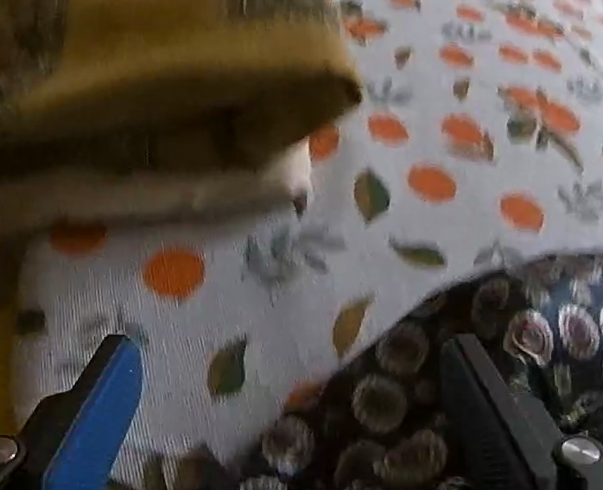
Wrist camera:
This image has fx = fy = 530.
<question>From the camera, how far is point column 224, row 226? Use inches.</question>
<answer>~7 inches</answer>
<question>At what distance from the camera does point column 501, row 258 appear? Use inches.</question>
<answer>~7 inches</answer>
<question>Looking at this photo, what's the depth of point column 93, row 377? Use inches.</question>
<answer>~4 inches</answer>
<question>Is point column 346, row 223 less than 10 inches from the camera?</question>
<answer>Yes</answer>
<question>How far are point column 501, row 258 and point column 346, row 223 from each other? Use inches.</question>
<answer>~2 inches</answer>
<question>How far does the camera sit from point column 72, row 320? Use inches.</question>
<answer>~6 inches</answer>
